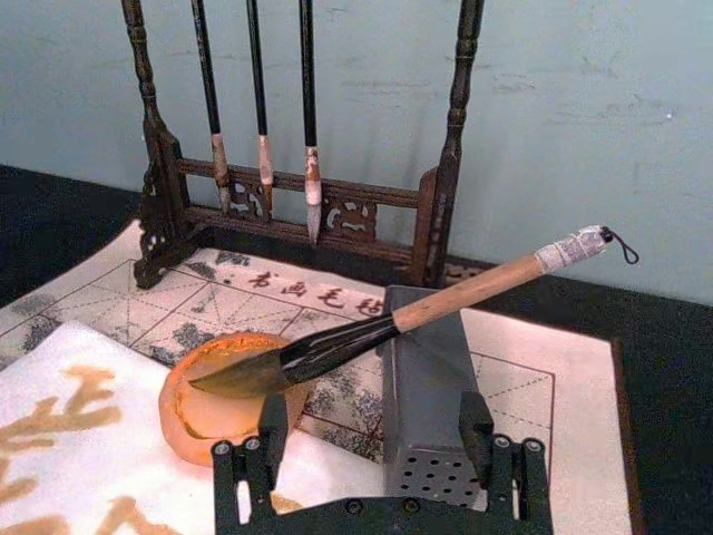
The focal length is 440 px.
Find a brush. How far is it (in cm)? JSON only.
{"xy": [313, 356], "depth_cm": 25.2}
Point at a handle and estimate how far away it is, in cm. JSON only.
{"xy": [585, 244], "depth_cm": 21.0}
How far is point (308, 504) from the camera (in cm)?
23.1
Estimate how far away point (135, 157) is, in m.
0.58
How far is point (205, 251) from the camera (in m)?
0.45
